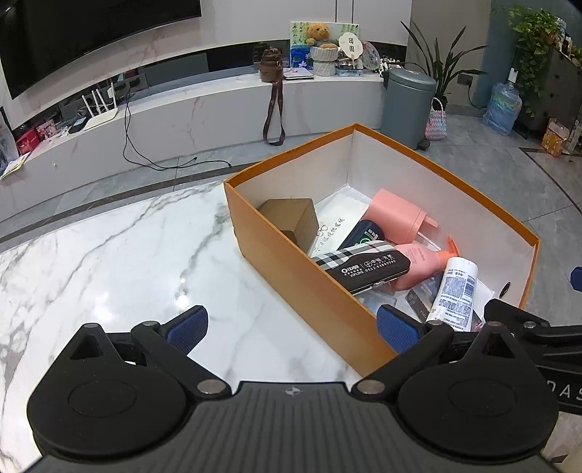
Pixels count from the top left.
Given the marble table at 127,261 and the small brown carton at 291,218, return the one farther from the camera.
marble table
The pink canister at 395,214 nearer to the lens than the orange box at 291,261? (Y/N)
N.
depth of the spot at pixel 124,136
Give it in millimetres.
1058
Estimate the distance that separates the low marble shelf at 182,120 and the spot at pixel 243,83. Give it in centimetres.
33.6
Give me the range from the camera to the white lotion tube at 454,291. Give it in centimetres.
24.9
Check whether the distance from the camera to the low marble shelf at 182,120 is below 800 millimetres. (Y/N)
N.
